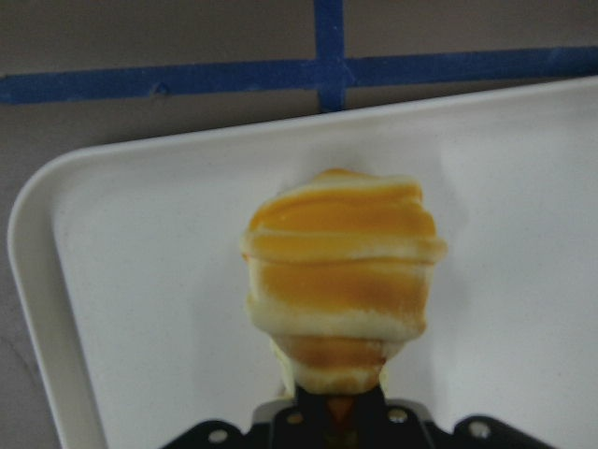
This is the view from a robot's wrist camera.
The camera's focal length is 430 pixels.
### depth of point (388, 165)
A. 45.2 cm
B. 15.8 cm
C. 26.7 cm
B

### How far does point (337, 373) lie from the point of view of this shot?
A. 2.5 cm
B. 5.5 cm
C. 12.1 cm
C

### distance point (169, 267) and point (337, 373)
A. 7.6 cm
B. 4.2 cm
A

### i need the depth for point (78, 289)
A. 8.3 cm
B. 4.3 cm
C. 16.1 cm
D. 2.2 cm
C

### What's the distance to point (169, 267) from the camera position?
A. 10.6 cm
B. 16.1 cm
B

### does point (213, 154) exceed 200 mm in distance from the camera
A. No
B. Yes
A

